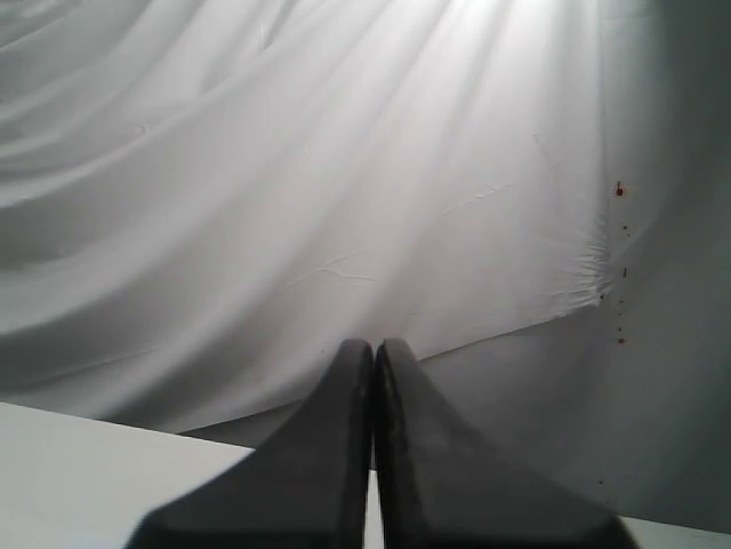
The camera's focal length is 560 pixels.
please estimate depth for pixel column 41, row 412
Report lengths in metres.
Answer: From the lens, pixel column 41, row 412 is about 0.950 m away.
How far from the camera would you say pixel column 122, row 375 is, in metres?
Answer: In this image, the depth of pixel column 122, row 375 is roughly 1.179 m.
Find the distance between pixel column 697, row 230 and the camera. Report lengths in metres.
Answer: Seen from the camera, pixel column 697, row 230 lies at a depth of 0.906 m.
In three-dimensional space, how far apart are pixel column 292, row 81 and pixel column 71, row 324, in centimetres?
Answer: A string stretched from pixel column 292, row 81 to pixel column 71, row 324 would measure 68.5 cm.
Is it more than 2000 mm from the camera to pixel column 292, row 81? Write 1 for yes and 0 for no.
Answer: 0
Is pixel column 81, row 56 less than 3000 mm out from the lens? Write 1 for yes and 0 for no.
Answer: 1
